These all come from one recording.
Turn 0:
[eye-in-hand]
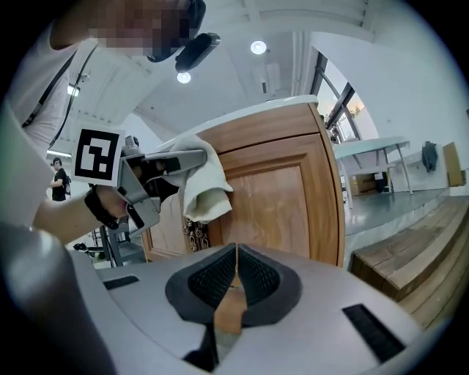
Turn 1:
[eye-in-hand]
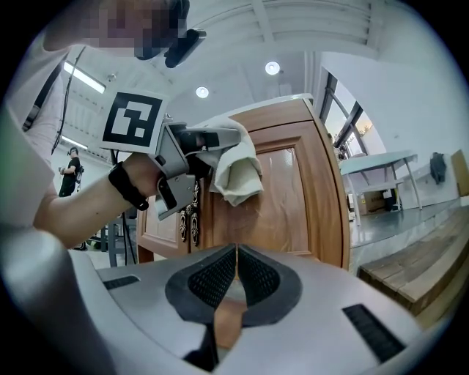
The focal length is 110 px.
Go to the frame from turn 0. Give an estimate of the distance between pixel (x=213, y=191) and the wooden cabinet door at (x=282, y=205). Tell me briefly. ~12.4 cm
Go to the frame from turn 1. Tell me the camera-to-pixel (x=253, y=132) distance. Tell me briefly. About 21.9 cm from the camera.
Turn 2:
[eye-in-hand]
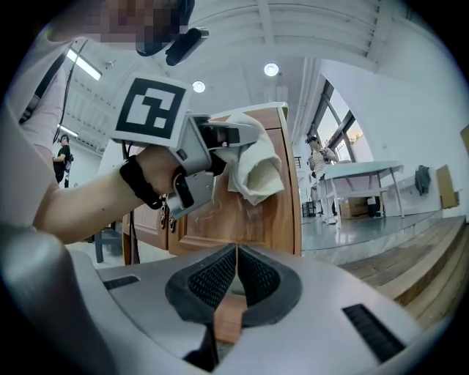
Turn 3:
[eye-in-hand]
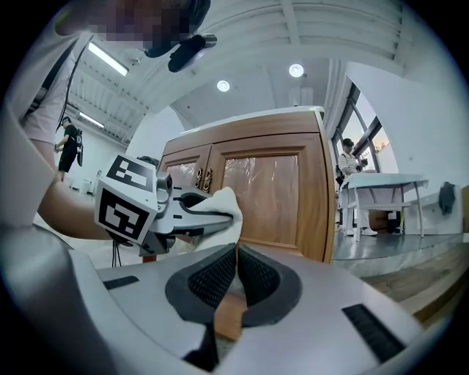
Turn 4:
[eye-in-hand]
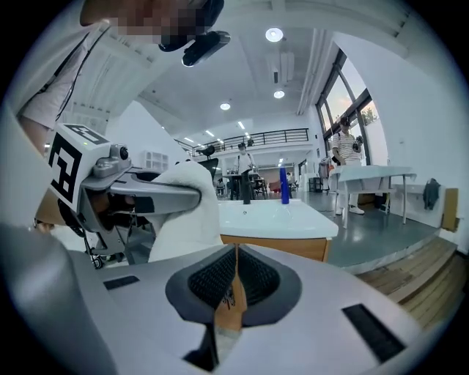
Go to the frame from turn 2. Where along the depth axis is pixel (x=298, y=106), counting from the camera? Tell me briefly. Approximately 428.8 cm.
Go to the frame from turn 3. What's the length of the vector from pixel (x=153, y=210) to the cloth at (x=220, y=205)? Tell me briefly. It's about 10.3 cm.
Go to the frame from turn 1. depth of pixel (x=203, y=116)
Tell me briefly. It's 603.0 cm away.
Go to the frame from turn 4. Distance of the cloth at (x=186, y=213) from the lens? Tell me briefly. Close to 13.8 cm.
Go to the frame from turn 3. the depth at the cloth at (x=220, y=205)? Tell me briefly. Estimated at 18.7 cm.
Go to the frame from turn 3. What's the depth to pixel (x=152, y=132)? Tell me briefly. Its depth is about 294.9 cm.
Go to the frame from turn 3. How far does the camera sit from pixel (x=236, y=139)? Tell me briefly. Its depth is about 28.8 cm.
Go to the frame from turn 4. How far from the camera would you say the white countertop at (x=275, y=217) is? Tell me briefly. Its depth is about 35.4 cm.
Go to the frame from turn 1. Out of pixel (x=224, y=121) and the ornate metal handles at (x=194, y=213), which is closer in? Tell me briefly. pixel (x=224, y=121)
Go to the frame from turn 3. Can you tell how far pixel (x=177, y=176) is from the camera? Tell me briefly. Maybe 36.0 cm.
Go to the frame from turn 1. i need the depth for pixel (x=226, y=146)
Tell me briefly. That's 17.2 cm.
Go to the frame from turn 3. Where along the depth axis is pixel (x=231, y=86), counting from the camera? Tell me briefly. It's about 434.9 cm away.
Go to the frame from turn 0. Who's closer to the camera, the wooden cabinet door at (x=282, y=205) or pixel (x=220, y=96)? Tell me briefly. The wooden cabinet door at (x=282, y=205), I think.
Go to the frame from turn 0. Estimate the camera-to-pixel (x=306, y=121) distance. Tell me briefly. 16.8 cm from the camera.
